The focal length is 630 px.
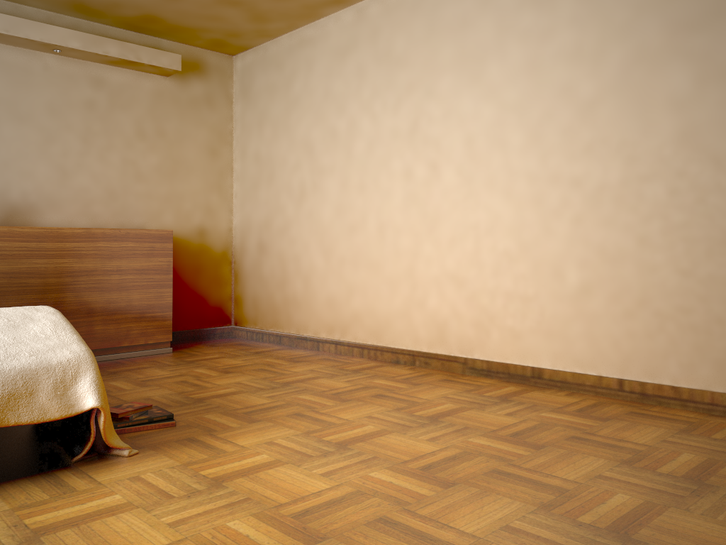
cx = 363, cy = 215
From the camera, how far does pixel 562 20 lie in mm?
3276

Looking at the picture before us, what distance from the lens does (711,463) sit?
2.07 meters

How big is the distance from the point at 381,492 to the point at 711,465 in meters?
1.10

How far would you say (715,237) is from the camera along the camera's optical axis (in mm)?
2718

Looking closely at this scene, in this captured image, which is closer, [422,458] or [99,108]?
[422,458]

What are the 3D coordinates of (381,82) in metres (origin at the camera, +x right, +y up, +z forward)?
(0.12, 0.90, 4.23)

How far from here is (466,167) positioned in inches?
145

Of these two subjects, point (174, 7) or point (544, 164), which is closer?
point (544, 164)

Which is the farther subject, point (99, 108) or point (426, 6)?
point (99, 108)

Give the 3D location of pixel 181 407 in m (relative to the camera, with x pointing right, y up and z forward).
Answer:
(-0.84, -0.89, 2.91)

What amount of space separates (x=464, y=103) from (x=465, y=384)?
5.28ft

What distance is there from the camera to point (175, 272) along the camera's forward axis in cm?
509

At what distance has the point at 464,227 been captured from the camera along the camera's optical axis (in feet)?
12.1

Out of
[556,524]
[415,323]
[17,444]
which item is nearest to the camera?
[556,524]

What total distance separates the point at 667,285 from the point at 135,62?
3.91 m

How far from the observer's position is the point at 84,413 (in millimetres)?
2212

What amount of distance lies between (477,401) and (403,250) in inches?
50.2

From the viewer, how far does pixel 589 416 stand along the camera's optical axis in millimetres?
2683

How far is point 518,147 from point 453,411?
147cm

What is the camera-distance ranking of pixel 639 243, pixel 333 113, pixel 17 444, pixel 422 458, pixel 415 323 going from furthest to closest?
pixel 333 113
pixel 415 323
pixel 639 243
pixel 17 444
pixel 422 458

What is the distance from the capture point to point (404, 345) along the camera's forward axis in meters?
3.99

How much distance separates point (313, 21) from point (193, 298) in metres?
2.43

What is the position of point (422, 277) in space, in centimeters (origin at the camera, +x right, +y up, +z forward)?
(37, -38, 390)
